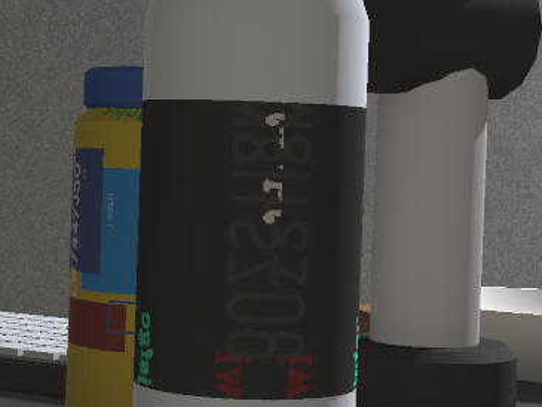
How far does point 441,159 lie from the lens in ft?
1.89

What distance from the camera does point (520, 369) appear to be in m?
0.74

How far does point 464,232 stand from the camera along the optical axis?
580 millimetres

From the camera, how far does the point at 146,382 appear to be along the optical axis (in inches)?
16.55

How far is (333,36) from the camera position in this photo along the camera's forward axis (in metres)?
0.41

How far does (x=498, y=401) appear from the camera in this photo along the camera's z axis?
57.5 cm

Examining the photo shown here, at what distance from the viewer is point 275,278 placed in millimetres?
406
